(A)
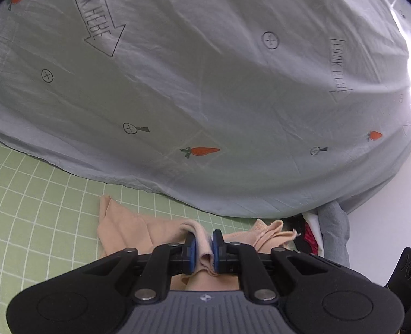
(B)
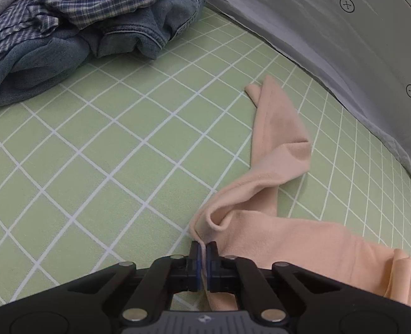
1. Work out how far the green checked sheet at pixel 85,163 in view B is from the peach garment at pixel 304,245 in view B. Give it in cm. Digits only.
20.0
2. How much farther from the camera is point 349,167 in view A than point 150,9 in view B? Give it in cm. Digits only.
26.6
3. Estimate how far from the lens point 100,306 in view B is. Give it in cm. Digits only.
5.7
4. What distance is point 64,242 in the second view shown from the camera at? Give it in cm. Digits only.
14.5
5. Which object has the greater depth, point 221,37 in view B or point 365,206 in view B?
point 221,37 in view B
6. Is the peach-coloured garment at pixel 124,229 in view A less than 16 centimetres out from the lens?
No
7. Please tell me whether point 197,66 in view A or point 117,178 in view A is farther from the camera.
point 117,178 in view A
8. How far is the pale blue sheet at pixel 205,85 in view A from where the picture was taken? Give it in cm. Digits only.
28.7
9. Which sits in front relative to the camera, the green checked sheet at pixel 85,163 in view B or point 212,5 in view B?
green checked sheet at pixel 85,163 in view B
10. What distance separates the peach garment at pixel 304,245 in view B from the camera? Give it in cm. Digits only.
18.1
